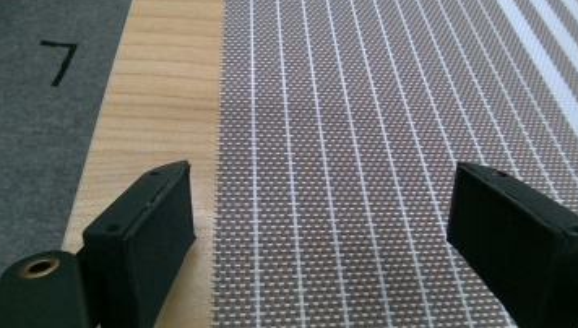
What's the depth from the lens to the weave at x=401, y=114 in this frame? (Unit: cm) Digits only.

14.5

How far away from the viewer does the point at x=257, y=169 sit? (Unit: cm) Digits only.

12.3

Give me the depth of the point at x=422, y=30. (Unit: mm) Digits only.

175

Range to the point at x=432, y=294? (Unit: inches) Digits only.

4.3

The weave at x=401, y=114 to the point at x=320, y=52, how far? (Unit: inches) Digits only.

1.8

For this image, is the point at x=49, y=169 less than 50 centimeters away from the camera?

No

